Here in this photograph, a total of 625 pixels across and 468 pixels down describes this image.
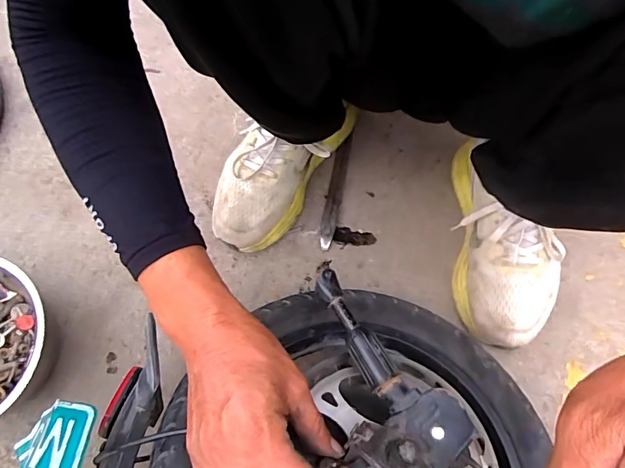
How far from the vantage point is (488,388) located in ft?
1.308

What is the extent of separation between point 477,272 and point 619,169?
210 millimetres

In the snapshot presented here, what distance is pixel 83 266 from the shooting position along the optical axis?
516 mm

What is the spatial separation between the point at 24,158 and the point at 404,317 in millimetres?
560

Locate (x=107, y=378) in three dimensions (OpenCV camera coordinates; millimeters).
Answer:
(-233, 163, 458)

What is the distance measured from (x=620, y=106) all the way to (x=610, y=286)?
0.357 m

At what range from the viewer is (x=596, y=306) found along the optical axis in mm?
521

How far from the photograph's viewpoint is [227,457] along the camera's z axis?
23.2 cm

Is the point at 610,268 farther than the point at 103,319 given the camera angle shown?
Yes

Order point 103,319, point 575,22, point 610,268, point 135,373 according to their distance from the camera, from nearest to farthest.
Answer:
point 575,22 < point 135,373 < point 103,319 < point 610,268

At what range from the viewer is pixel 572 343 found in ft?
1.637

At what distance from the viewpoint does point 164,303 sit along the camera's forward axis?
278 millimetres

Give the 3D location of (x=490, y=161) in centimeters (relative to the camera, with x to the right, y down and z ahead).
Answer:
(16.8, -6.7, 43.1)

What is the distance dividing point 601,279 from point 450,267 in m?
0.179

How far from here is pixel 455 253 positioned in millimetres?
535

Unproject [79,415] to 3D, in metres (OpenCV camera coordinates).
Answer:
(-0.166, 0.129, 0.284)

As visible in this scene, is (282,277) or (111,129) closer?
(111,129)

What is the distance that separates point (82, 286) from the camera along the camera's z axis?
50.4 centimetres

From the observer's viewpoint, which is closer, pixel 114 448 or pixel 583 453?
pixel 583 453

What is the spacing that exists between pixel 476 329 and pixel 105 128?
413 millimetres

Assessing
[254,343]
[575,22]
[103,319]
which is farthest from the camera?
[103,319]

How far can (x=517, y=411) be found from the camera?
389mm

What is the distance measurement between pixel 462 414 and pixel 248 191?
12.90 inches
